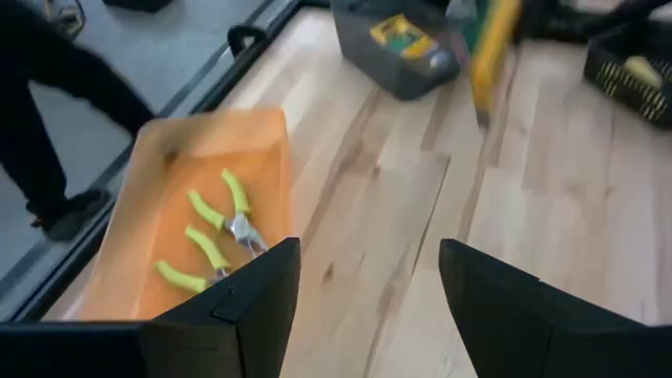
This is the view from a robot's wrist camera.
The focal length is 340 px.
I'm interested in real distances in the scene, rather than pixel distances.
Measured point to point, the point at (321, 206) and the point at (48, 243) are one hundred fifty-nine centimetres apart.
Along the optical axis, the point at (56, 106) is offset behind the point at (366, 90) by one hundred thirty-nine centimetres.
Relative to the camera, the point at (218, 197) sits at a depth of forty-three centimetres.
The picture puts the point at (202, 159) at a depth of forty-seven centimetres.
The straight-line distance between the point at (202, 159) and the point at (435, 66) is thirty-four centimetres.
A straight line from the point at (56, 106) to the point at (218, 197) would be two hundred thirteen centimetres long.
